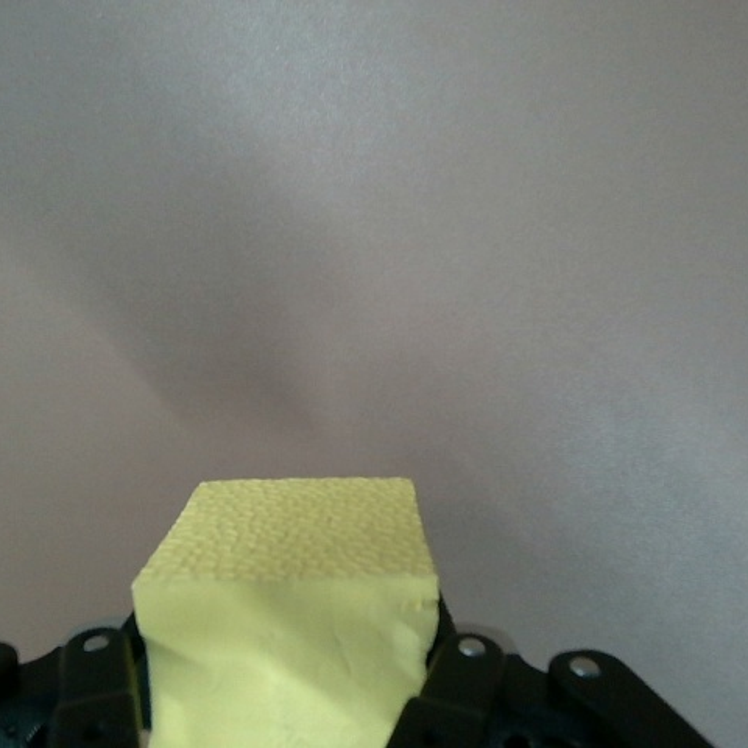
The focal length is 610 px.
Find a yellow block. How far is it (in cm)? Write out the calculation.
Location: (287, 592)
Edge pixels: (136, 613), (437, 613)
Apparent size = 437 − 136 = 301 px
Real size ≈ 5.9 cm
Depth = focal length × real size / apparent size = 610 × 5.9 / 301 = 12.0 cm
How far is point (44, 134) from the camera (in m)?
0.276
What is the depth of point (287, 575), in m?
0.115
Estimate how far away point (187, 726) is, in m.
0.120
